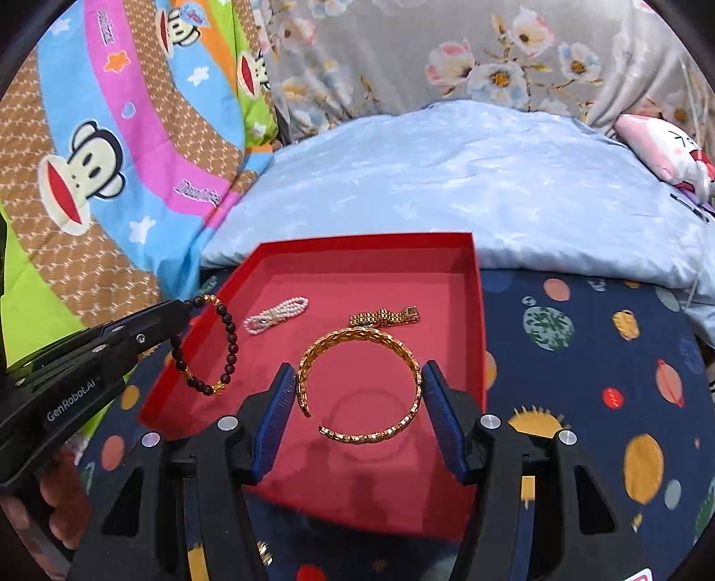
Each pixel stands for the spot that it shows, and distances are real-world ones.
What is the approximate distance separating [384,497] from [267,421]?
0.110m

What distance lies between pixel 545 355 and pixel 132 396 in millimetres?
432

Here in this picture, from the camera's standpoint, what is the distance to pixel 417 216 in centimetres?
31.0

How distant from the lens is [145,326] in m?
0.106

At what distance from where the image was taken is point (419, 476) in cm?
14.5

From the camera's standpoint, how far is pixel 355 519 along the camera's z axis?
0.130 meters

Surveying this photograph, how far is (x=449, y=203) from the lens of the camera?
0.318 meters

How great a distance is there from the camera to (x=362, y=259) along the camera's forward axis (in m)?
0.290

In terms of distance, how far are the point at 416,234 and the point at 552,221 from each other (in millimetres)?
174

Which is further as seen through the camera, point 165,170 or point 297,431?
point 165,170

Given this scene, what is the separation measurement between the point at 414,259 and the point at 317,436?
0.617 ft

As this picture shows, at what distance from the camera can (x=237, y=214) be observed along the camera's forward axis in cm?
43.4

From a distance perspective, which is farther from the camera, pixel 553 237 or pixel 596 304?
pixel 553 237

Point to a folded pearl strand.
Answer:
(276, 317)

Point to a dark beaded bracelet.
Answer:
(209, 349)

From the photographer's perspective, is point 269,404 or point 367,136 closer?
point 269,404

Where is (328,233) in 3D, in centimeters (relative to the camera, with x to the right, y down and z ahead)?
(-3.7, -8.1, 32.1)

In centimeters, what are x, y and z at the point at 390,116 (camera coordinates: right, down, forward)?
(11.2, -66.2, 83.0)

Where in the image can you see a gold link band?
(384, 317)

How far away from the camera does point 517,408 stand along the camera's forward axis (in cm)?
16.0

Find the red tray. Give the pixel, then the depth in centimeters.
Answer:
[478, 321], 17.2 centimeters
